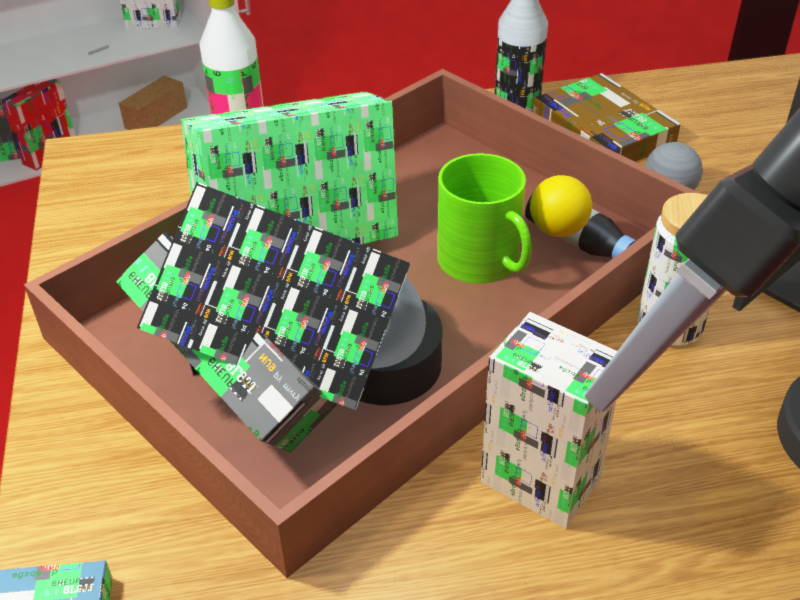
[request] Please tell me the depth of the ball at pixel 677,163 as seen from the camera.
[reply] 1.137 metres
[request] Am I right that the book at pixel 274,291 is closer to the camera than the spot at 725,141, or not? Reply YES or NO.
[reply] YES
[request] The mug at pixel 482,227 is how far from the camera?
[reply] 1.019 metres
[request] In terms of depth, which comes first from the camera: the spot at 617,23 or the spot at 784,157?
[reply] the spot at 784,157
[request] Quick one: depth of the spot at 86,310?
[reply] 1.032 metres
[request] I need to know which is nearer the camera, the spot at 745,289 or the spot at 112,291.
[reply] the spot at 745,289
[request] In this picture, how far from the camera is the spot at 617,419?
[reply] 0.930 metres
